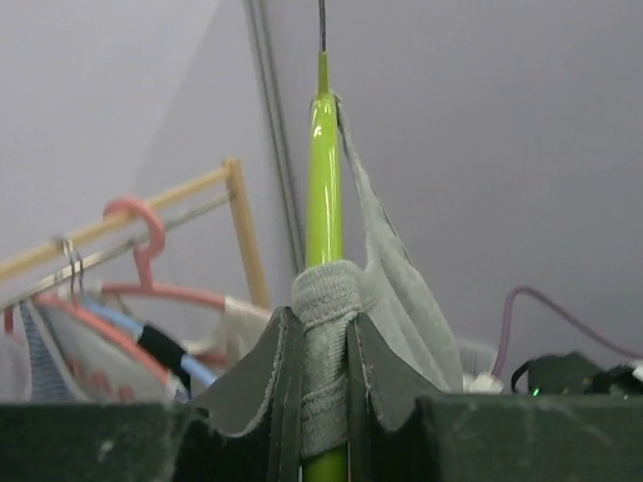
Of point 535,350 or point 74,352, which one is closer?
point 74,352

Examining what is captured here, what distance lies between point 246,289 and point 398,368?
1009mm

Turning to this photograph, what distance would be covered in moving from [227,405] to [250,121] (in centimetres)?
99.2

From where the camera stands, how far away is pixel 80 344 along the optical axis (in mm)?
546

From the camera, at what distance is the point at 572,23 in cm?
71.0

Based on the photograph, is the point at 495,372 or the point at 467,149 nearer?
the point at 467,149

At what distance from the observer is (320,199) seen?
0.166m

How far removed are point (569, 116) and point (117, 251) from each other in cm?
68.2

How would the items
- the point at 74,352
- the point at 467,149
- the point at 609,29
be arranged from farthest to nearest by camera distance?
the point at 467,149, the point at 609,29, the point at 74,352

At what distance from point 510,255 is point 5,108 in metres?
0.830

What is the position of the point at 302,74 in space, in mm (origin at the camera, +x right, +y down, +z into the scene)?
(-37, -337, 1003)

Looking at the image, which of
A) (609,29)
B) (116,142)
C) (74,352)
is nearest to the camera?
(74,352)

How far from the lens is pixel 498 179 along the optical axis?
86.2 centimetres

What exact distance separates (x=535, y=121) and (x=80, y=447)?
2.843 ft

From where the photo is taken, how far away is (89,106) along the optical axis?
2.433ft

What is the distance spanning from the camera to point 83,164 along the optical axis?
0.745 meters

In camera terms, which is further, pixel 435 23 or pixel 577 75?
pixel 435 23

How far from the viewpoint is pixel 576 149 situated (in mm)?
771

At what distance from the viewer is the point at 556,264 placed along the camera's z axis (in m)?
0.860

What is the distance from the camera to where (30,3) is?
0.662 m

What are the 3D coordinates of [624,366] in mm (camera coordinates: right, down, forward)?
(319, 132, 498)

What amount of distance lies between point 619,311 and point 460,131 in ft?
1.372

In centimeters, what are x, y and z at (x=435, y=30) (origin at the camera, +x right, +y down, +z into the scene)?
(19.2, -35.4, 82.9)
